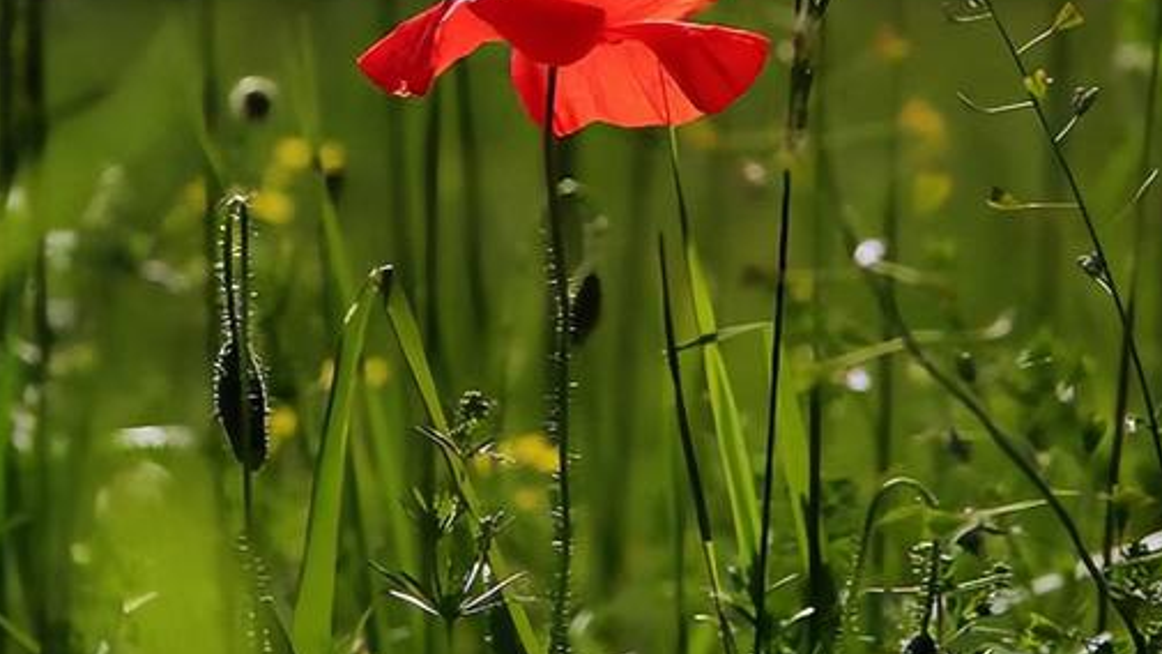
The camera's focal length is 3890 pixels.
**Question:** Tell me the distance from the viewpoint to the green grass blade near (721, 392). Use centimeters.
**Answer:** 79.4 centimetres

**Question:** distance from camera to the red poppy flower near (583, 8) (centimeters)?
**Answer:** 70.1 centimetres

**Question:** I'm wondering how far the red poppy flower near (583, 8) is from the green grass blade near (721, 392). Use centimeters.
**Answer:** 12.1 centimetres

